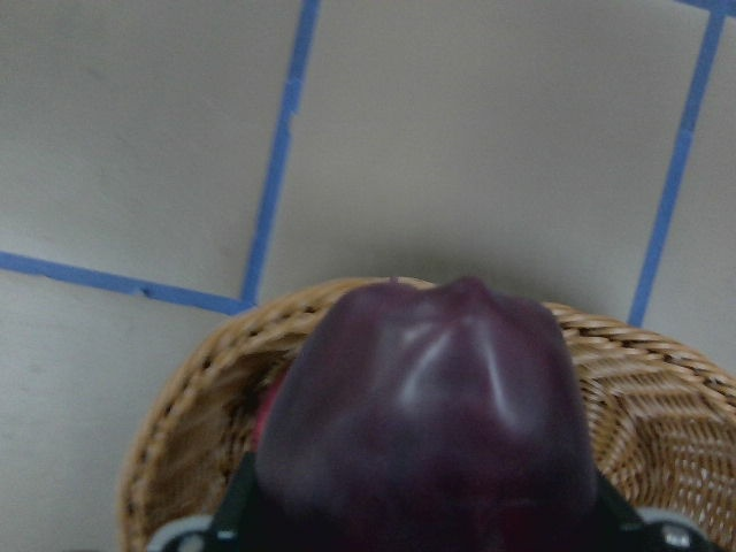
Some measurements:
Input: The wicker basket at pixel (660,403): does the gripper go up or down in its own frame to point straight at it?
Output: Down.
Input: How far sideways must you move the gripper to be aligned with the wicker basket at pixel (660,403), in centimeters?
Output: Right by 15.2 cm.
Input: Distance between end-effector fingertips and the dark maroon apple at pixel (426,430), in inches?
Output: Around 1.0 in.
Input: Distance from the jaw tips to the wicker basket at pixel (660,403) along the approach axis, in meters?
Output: Around 0.143 m.
